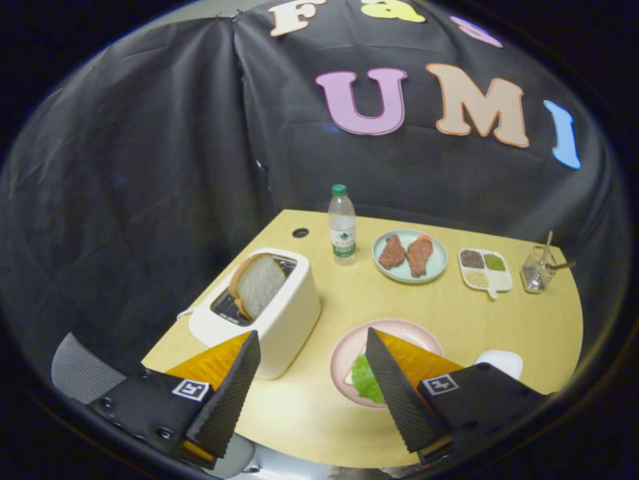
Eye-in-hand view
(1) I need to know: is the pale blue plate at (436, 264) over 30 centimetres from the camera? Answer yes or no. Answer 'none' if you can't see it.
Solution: yes
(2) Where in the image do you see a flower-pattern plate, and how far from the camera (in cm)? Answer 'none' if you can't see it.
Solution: none
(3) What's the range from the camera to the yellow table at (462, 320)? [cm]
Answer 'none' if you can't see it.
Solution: 36.8
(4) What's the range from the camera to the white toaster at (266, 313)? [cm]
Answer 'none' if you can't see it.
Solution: 26.0
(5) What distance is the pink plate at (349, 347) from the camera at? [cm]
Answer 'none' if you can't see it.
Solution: 35.1
